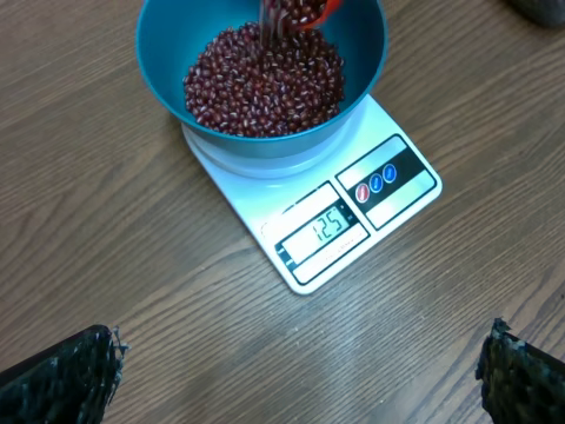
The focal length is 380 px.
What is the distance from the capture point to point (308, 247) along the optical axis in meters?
0.293

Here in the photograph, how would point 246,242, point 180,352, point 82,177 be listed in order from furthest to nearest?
point 82,177 → point 246,242 → point 180,352

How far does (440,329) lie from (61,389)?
272mm

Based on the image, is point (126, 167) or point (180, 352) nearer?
point (180, 352)

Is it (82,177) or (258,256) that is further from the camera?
(82,177)

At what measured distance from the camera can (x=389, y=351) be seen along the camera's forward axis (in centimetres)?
28.3

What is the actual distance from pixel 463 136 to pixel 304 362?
0.240 meters

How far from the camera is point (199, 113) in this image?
0.968ft

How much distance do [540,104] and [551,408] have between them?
14.37 inches

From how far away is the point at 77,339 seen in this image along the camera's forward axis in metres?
0.084

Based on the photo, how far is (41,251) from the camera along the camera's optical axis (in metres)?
0.318

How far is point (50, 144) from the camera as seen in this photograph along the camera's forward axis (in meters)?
0.350

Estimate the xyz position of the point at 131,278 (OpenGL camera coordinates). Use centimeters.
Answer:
(-11.9, -5.3, -30.8)

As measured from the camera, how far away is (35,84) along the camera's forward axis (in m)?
0.372

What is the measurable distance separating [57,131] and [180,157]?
0.117 meters

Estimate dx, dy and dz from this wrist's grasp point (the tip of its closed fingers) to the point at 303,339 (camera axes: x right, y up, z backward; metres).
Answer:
(0.012, -0.063, -0.193)

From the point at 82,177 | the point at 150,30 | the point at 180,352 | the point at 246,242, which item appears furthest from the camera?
the point at 82,177

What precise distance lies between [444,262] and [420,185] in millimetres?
65

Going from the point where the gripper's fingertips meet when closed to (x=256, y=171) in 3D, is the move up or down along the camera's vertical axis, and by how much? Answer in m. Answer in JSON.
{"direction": "up", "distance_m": 0.065}

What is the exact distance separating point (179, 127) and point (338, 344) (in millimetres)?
231

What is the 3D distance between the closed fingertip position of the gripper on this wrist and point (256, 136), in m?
0.211

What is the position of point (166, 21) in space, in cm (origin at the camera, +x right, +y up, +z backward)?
(-8.3, 13.7, -27.9)

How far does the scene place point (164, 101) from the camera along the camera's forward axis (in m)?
0.236

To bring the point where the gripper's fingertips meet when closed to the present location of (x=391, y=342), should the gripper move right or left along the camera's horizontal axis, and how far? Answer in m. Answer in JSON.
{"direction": "right", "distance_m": 0.079}

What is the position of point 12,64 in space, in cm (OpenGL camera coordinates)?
(-26.0, 14.2, -38.0)

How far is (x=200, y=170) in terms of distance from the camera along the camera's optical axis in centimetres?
33.6
